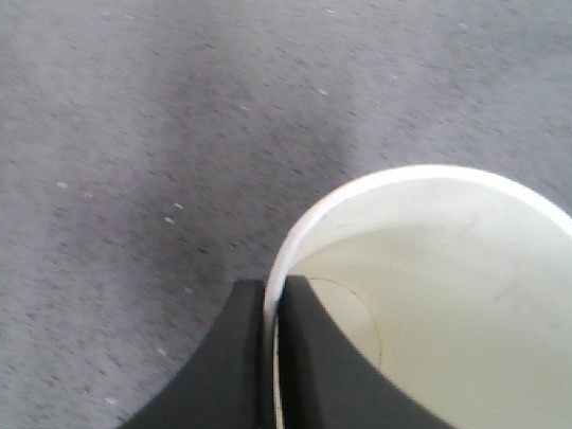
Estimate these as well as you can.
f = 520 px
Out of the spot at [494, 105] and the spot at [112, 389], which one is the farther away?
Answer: the spot at [494, 105]
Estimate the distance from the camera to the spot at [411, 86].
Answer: 363 millimeters
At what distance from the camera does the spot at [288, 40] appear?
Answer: 369 millimeters
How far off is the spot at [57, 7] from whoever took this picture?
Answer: 365 millimeters
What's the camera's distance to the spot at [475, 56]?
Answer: 375 millimeters
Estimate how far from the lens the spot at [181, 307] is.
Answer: 302 millimeters
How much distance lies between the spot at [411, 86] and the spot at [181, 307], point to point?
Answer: 213 millimeters
